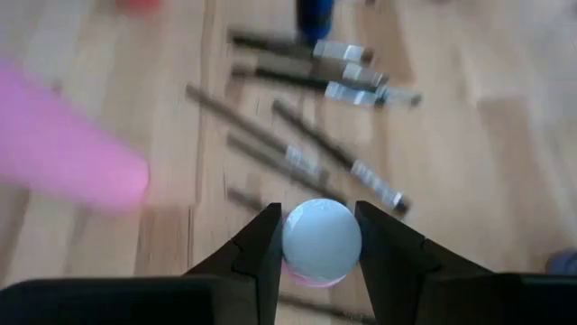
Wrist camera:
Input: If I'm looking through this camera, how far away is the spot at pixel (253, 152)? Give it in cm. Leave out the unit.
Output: 23.0
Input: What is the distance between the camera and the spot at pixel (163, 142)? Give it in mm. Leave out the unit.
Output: 236
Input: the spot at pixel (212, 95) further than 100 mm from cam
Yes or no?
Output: Yes
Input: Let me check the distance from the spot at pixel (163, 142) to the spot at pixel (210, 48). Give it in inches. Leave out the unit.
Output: 3.9
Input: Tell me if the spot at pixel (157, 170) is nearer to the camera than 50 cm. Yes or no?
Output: Yes
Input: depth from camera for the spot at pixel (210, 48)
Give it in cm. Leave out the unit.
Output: 26.8
